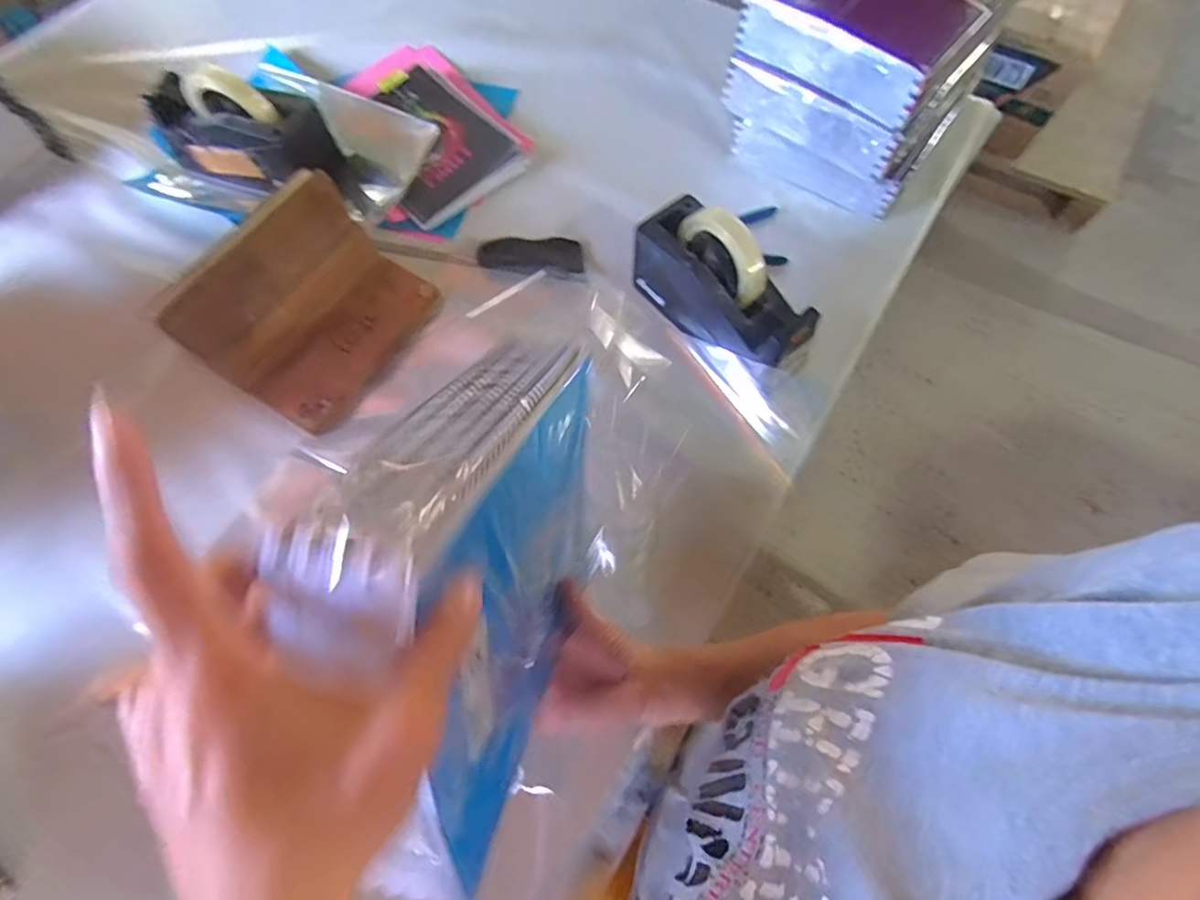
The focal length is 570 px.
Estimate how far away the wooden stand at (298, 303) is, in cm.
56.6
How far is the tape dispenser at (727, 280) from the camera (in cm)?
57.0
